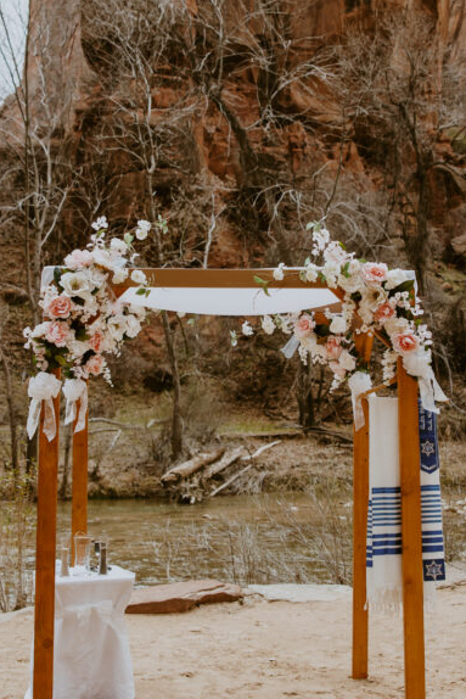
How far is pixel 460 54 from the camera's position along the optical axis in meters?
38.3

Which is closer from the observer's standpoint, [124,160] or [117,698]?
[117,698]

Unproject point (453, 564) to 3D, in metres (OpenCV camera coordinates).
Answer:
(2.25, 2.17, 9.39)

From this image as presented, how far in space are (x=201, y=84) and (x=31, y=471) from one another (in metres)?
11.2

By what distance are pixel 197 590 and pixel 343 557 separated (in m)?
2.17

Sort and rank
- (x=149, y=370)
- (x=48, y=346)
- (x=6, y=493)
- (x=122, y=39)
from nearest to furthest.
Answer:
(x=48, y=346), (x=6, y=493), (x=122, y=39), (x=149, y=370)

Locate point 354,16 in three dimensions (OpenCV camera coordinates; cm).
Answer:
(360, -982, 2558)

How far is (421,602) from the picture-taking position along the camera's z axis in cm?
462

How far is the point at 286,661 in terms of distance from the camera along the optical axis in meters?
6.25

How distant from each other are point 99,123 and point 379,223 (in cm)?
926

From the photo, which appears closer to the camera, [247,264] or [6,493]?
[6,493]

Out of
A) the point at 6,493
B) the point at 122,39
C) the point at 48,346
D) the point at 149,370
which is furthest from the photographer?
the point at 149,370

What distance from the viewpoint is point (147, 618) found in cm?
762

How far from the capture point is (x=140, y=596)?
7883mm

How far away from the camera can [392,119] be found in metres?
23.5

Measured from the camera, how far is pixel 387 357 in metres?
4.68

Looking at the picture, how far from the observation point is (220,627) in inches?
284

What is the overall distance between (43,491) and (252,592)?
4.11m

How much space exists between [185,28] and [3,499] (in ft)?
44.1

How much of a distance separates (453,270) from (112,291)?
21.3 metres

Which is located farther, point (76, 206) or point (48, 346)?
point (76, 206)

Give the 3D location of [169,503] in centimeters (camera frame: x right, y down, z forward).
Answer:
(-104, 250, 1494)

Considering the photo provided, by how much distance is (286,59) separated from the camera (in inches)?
992
